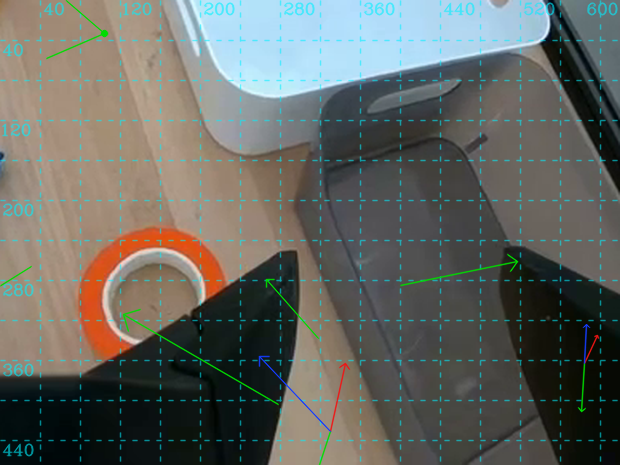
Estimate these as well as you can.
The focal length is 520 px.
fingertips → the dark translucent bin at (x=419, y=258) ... 198mm
